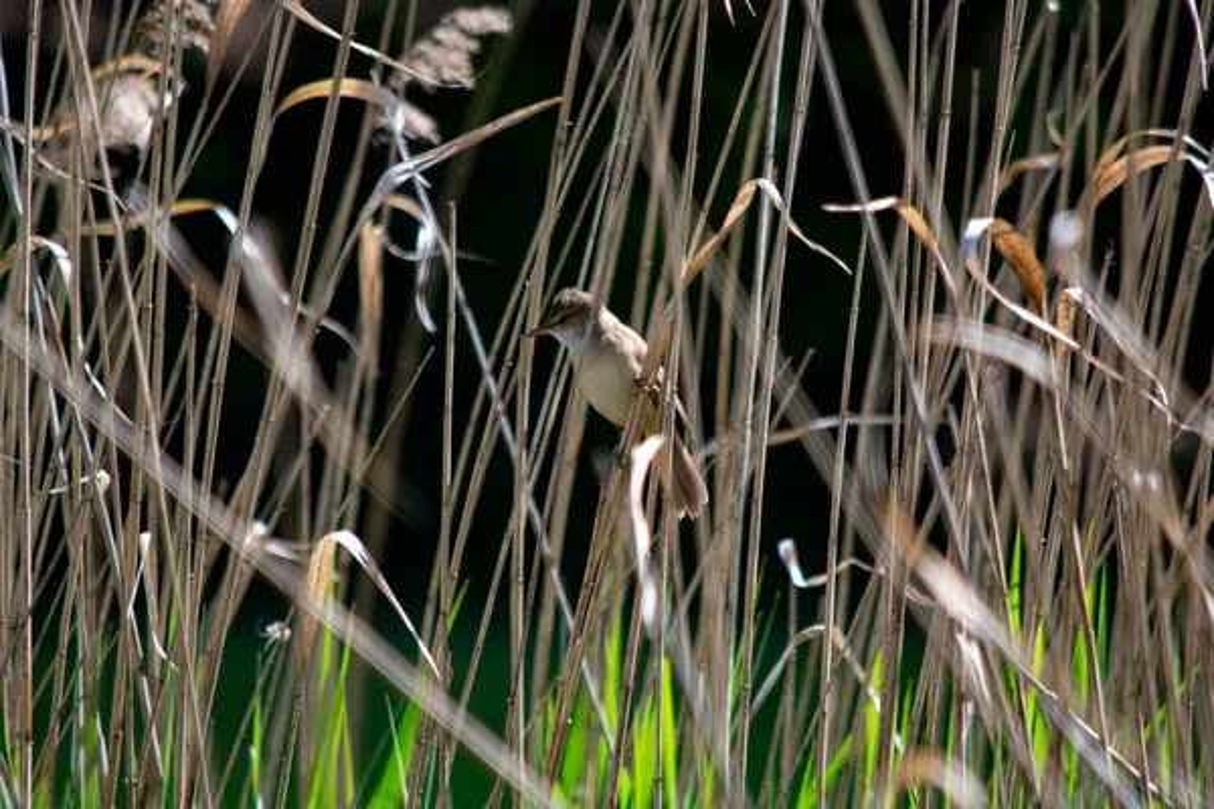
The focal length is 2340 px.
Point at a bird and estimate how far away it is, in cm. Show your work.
Position in the image: (620, 385)
Endpoints: (559, 292), (703, 508)
Span in the image = √((703 - 559)² + (508 - 292)²) = 260 px
True span ≈ 16.0 cm
Depth = focal length × true span / span in the image = 2340 × 16.0 / 260 = 144.0 cm
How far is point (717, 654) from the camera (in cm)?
103.8
